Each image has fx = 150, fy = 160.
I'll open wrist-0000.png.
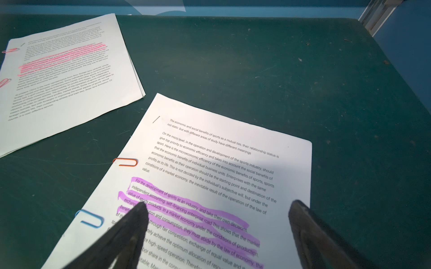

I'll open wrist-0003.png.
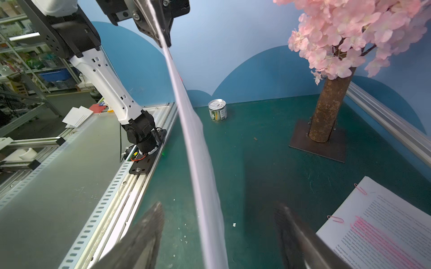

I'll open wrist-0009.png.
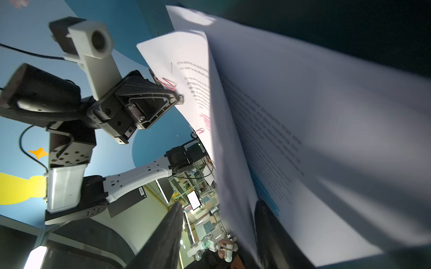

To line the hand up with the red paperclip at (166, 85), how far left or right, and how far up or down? 7.3 centimeters left and 4.0 centimeters up.
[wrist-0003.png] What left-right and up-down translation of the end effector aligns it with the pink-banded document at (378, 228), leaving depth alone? 33.2 centimeters right and 22.9 centimeters down.
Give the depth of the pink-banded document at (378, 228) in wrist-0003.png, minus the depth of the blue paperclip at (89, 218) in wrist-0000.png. 16.1 centimeters.
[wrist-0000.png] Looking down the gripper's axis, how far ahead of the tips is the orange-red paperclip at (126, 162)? ~7.8 centimeters.
